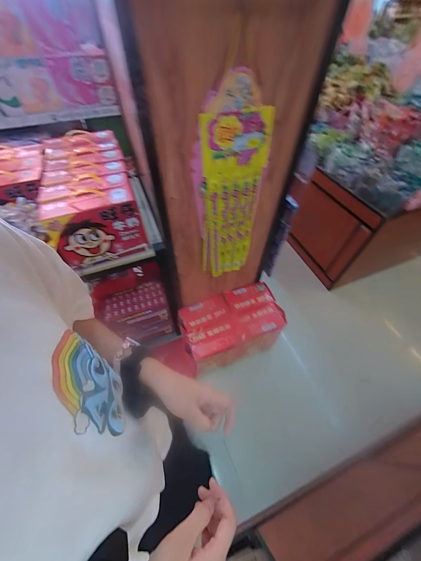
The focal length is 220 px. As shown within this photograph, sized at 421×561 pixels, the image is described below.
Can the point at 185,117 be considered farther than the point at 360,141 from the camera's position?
No

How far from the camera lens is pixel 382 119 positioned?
4.708 feet

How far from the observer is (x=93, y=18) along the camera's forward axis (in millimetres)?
1343

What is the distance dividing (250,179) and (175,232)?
0.318 m

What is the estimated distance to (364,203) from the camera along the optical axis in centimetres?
130.4

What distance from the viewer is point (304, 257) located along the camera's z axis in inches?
73.99

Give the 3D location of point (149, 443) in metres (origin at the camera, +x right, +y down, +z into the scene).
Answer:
(-0.096, 0.256, 0.351)

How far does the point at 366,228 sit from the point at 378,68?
136.2 cm

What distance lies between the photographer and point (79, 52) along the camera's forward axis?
125.2 centimetres

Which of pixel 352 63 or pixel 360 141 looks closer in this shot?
pixel 360 141

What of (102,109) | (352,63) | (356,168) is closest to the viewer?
(356,168)

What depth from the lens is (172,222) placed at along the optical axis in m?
0.795

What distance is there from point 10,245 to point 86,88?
1.827 m

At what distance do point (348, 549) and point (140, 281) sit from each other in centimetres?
134.0

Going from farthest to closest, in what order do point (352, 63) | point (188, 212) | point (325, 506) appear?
point (352, 63) → point (325, 506) → point (188, 212)

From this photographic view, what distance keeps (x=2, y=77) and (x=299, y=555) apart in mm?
2637

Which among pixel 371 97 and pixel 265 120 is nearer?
pixel 265 120

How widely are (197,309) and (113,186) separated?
756 millimetres

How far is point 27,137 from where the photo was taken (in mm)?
1493

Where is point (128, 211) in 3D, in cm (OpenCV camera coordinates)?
(-25.2, -21.5, 69.2)

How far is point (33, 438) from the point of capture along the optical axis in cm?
17.0

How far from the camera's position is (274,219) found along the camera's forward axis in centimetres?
101.6

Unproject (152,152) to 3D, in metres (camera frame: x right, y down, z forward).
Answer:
(-0.160, -0.353, 0.615)
